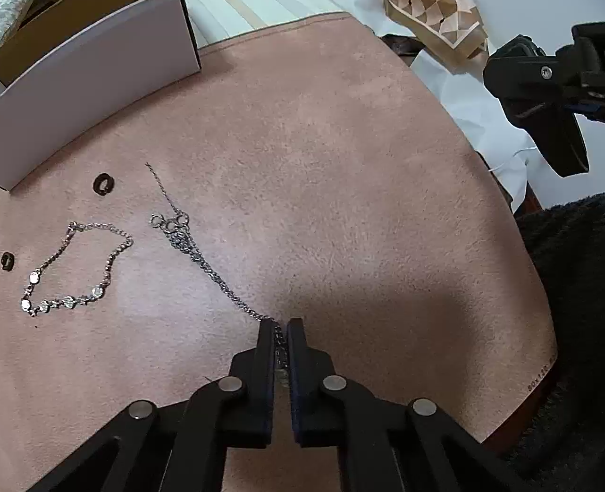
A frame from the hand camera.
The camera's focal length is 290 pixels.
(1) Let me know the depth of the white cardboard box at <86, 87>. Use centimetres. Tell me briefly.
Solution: About 12.0 cm from the camera.
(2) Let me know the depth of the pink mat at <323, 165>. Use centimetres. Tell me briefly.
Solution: About 15.4 cm from the camera.
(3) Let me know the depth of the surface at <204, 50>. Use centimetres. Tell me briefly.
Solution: About 17.2 cm from the camera.
